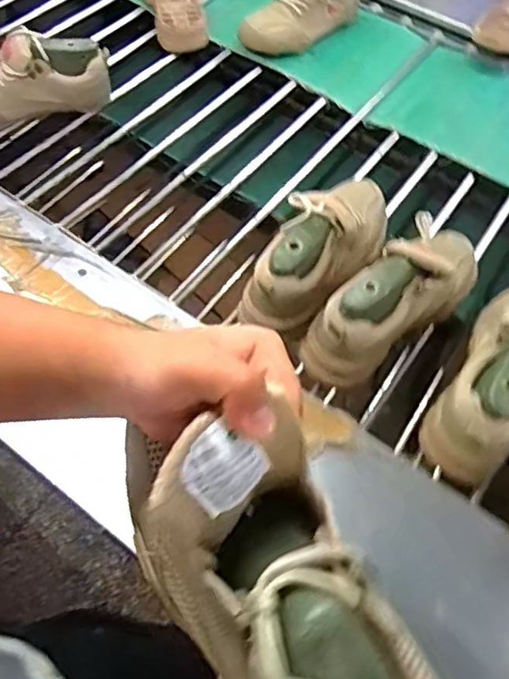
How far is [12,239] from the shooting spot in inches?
31.35

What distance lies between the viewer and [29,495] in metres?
1.430

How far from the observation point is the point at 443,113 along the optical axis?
1.096m

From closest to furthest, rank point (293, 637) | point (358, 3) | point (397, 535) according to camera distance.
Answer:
point (293, 637) < point (397, 535) < point (358, 3)

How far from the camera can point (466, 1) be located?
4.395 ft

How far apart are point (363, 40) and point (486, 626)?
1.069m

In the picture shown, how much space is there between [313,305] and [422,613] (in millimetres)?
345

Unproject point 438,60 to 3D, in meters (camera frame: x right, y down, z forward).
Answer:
(0.370, -0.559, 1.159)

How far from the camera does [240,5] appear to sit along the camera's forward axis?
1.389 metres

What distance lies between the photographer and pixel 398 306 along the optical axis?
2.314ft

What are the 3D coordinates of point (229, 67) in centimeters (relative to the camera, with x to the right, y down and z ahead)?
(-5.0, -55.1, 116.8)

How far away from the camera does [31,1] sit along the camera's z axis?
3.993ft

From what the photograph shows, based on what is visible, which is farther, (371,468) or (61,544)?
(61,544)

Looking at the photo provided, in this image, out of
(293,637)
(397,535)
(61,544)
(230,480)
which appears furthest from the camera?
(61,544)

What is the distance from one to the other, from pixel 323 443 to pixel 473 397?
16.4cm

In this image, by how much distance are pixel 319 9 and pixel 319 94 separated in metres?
0.157

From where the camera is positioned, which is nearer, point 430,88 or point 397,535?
point 397,535

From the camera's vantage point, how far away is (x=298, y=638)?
0.821 ft

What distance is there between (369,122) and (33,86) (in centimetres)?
57.2

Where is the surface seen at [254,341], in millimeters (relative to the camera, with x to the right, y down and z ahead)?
(0, 0, 300)

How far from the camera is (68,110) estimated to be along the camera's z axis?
0.985m

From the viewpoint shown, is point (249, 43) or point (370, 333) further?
point (249, 43)

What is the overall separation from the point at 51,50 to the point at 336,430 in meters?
0.730
